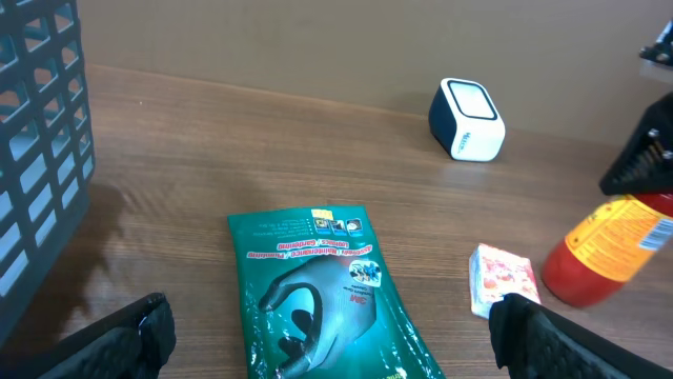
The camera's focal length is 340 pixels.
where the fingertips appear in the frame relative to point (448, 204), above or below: Below
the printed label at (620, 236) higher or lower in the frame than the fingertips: Higher
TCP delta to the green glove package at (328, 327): 0.7 cm to the left, 12.4 cm down, 10.5 cm forward
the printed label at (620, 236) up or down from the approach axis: Down
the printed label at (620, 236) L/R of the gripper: Right
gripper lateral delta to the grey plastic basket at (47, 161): 18.3 cm to the left
